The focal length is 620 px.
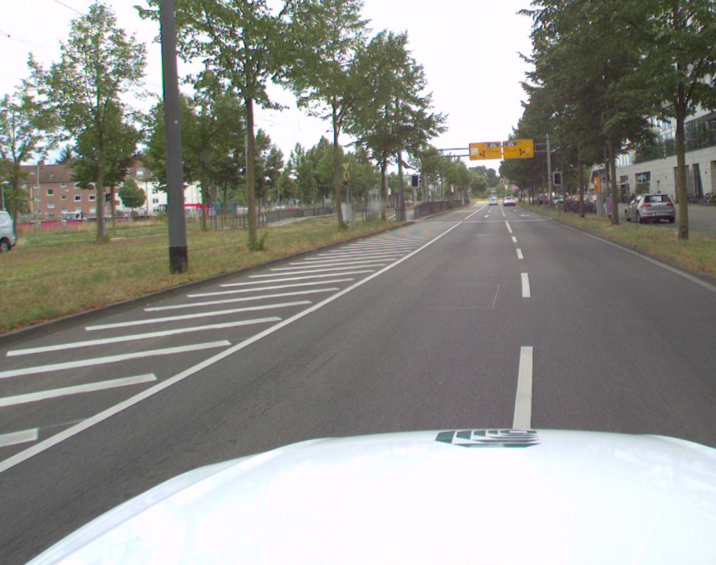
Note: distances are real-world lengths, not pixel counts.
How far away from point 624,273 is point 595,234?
458 inches

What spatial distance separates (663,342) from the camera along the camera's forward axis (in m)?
6.00

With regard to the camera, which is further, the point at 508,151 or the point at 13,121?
the point at 508,151

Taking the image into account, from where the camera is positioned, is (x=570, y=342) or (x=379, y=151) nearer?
(x=570, y=342)

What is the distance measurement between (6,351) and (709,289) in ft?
29.6

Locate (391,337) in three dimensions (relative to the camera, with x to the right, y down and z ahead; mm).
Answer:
(416, 582, 6947)

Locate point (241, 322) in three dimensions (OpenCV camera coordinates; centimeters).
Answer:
(-138, 46, 845)

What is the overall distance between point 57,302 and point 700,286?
959cm

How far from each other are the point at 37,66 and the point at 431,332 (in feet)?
94.6

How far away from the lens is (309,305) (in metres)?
9.51

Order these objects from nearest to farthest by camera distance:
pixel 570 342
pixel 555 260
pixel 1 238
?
pixel 570 342
pixel 555 260
pixel 1 238

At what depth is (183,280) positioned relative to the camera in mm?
12326

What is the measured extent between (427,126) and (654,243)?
21.3 metres

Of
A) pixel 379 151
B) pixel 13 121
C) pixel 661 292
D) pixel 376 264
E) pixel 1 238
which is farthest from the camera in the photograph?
pixel 13 121

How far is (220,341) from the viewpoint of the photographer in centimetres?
735

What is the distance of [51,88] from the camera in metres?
27.9

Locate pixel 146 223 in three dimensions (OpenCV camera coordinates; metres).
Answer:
(-23.34, -7.14, 76.92)

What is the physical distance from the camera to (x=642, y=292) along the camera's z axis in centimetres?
885

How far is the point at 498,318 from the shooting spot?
25.1 ft

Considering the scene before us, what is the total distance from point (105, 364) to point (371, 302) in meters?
3.70

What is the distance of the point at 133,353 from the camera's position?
23.2 ft

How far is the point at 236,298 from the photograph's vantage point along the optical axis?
10.6m

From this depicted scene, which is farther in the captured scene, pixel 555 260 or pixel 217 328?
pixel 555 260
